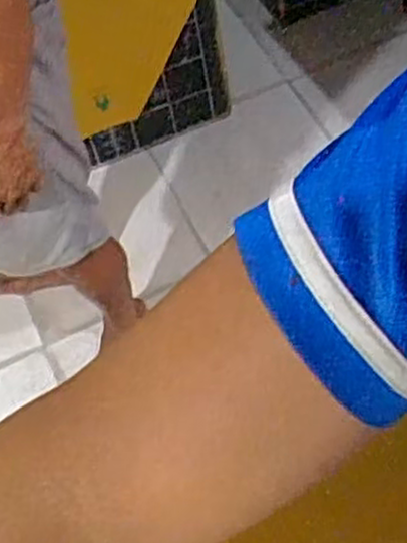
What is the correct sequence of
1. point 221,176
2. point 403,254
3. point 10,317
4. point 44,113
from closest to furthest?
point 403,254 < point 44,113 < point 10,317 < point 221,176

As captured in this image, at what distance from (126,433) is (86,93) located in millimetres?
1581

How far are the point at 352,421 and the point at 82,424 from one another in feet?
0.274

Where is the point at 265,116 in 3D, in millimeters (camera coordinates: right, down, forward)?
(163, -407, 1973)

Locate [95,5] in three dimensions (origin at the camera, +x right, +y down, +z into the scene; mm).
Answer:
(-232, -577, 1638)

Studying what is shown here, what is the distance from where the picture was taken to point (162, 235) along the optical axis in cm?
177.7

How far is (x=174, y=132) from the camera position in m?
1.925

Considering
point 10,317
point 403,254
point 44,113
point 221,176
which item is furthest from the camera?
point 221,176

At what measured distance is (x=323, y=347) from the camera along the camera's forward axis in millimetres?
231

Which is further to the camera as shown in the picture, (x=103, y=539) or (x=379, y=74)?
(x=379, y=74)

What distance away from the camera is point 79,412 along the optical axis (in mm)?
243

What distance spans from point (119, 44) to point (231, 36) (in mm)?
371

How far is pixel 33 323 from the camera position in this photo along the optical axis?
1.716 metres

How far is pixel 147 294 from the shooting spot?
67.56 inches

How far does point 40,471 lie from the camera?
0.239m

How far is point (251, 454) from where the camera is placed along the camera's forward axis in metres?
0.235

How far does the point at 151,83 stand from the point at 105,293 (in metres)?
0.603

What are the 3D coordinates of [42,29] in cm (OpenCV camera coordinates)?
(-20.0, -30.2, 94.9)

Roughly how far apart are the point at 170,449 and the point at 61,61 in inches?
34.12

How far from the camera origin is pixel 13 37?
894 mm

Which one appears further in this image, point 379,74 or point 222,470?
point 379,74

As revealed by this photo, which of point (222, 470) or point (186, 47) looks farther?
point (186, 47)

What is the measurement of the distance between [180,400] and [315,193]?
78 mm
